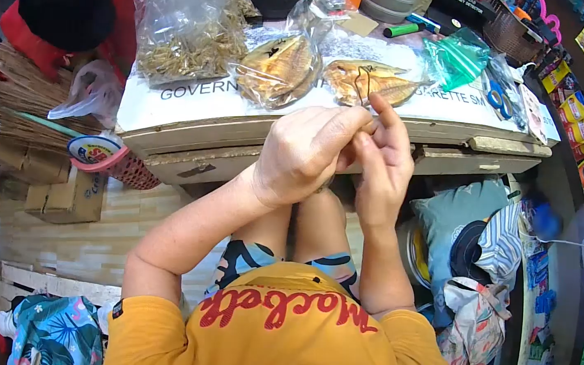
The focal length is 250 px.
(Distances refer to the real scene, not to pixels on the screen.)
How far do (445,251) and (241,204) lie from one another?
57.4cm

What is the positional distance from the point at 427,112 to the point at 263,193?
0.285 meters

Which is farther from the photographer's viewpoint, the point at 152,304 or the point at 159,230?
the point at 159,230

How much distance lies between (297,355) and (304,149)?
193mm

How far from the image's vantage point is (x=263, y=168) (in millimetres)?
229

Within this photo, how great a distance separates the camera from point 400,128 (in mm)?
217

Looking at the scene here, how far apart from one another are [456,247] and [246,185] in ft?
1.932

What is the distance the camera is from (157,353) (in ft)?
0.539

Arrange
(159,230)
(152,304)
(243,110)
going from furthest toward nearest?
(243,110) > (159,230) > (152,304)

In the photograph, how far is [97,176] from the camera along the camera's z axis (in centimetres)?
93.2

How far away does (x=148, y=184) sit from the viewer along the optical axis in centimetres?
95.9

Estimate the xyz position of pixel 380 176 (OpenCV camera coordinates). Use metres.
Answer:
(0.081, -0.007, 0.222)

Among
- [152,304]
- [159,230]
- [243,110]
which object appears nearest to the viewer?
[152,304]

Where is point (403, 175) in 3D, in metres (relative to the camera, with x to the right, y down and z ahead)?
(0.102, -0.008, 0.215)

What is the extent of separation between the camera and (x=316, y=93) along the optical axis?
0.332 m

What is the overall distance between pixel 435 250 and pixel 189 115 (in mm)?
645

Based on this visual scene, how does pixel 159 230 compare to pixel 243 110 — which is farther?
pixel 243 110

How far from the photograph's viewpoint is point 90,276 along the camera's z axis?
0.885 meters

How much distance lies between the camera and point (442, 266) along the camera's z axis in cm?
55.0

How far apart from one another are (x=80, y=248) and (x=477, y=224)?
1599 millimetres

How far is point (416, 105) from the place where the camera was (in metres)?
0.339

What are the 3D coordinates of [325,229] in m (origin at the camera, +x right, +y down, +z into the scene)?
(0.076, 0.105, 0.553)
